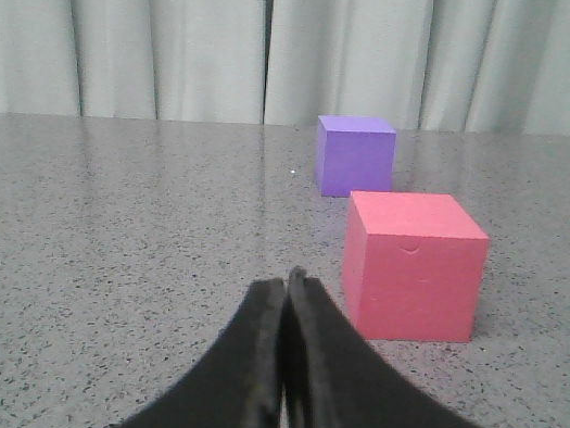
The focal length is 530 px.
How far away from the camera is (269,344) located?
0.090 metres

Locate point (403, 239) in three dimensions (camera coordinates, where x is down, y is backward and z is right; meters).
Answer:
(0.012, -0.258, 0.057)

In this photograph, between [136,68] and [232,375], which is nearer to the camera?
[232,375]

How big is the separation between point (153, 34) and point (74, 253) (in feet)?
1.334

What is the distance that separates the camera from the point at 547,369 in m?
0.264

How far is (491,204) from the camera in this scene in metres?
0.471

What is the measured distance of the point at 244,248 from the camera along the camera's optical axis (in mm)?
369

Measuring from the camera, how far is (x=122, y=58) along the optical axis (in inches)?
26.36

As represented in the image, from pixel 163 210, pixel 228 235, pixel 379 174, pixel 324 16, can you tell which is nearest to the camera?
pixel 228 235

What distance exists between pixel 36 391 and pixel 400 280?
17.2 cm

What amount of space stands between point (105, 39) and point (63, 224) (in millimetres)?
364

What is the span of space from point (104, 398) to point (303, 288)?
0.158 meters

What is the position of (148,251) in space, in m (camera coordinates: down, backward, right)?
(0.025, -0.357, -0.091)

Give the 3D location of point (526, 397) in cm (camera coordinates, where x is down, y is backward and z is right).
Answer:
(8.2, -24.6, 10.8)

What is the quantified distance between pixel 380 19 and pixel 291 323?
0.627m

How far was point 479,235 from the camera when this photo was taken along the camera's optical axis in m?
0.261

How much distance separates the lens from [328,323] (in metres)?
0.097

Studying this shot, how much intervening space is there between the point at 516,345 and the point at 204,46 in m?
0.532

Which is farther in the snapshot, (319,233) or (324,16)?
(324,16)

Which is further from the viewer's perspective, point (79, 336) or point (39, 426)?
point (79, 336)

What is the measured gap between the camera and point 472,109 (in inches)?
28.45

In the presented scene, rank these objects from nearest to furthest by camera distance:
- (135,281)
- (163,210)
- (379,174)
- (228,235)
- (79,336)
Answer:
1. (79,336)
2. (135,281)
3. (228,235)
4. (163,210)
5. (379,174)

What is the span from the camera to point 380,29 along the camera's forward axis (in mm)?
667
